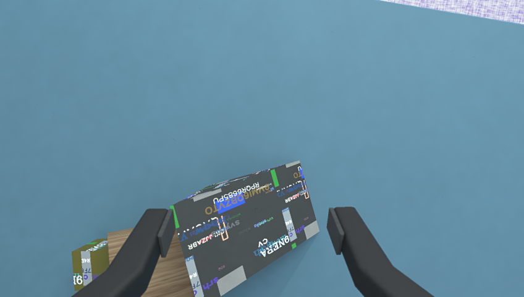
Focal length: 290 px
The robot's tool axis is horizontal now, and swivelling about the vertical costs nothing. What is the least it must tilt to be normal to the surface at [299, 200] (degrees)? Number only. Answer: 44
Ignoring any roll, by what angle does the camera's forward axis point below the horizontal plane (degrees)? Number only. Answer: 85
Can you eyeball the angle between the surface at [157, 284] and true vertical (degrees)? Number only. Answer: 57
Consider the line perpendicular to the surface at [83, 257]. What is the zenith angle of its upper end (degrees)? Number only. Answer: 0
